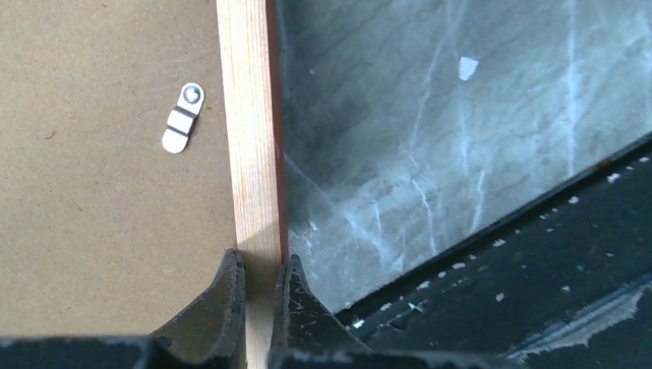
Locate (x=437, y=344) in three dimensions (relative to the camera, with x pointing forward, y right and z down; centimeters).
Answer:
(23.2, 5.9, 8.4)

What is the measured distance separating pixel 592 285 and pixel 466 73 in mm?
130

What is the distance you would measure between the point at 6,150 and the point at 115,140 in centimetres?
4.9

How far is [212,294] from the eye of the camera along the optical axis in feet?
0.33

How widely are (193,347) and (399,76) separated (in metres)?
0.16

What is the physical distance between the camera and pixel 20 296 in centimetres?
19.9

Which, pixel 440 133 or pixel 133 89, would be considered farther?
pixel 440 133

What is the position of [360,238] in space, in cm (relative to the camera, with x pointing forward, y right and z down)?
(21.6, 1.6, 2.6)

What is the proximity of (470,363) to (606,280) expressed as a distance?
0.799ft

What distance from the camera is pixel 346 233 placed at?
0.21 meters

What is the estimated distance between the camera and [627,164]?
223 millimetres

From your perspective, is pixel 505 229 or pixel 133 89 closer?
pixel 133 89

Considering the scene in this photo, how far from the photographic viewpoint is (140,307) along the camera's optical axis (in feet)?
0.69

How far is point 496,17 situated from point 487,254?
0.361 ft

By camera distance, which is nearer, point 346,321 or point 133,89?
point 133,89

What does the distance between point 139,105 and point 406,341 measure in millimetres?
175

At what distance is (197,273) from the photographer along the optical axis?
209 mm

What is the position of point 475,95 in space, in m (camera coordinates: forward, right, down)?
(0.207, 0.067, -0.040)

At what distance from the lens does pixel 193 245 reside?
0.20 m

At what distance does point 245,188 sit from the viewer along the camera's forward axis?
125 mm

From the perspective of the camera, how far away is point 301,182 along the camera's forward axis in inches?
8.12
